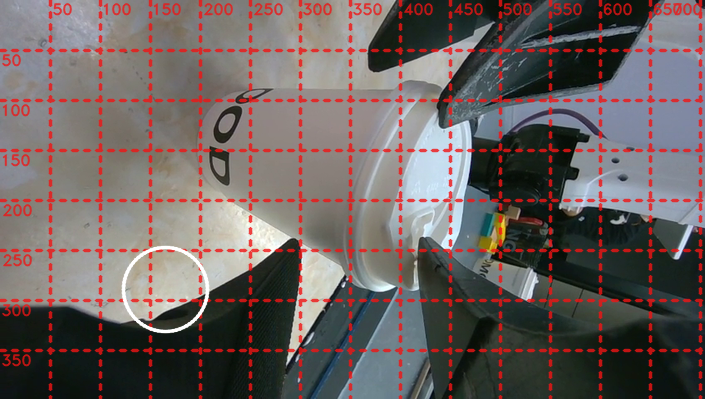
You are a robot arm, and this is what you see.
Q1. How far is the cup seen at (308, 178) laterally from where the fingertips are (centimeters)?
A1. 1.8 left

